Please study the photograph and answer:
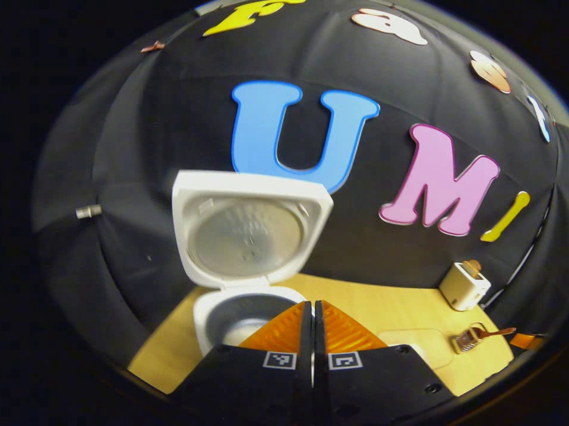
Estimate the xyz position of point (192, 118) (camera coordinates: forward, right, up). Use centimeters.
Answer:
(40.6, -25.5, 28.4)

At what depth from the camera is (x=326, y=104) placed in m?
0.34

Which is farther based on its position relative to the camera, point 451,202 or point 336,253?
point 336,253

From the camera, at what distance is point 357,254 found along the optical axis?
551mm

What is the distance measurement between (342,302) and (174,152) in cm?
74.7

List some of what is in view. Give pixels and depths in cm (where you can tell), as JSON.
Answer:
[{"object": "wooden spoon", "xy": [495, 332]}, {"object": "white rice cooker", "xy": [213, 319], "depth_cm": 27.8}, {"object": "white toaster", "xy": [464, 286], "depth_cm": 43.3}, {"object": "wire chopstick holder", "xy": [467, 340]}]

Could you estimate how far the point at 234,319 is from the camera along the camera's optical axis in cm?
34.4

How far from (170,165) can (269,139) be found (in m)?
0.32

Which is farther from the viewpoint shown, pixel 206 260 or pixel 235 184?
pixel 206 260

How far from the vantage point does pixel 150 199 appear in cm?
54.2

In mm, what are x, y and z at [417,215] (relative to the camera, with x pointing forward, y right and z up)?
(429, 362, -4)

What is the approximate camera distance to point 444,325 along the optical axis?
14.85 inches

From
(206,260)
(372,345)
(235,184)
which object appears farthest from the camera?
(206,260)

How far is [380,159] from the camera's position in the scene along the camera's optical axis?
1.259 feet

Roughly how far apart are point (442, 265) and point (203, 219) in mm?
791

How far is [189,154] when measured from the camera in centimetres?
46.0

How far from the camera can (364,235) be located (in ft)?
1.66
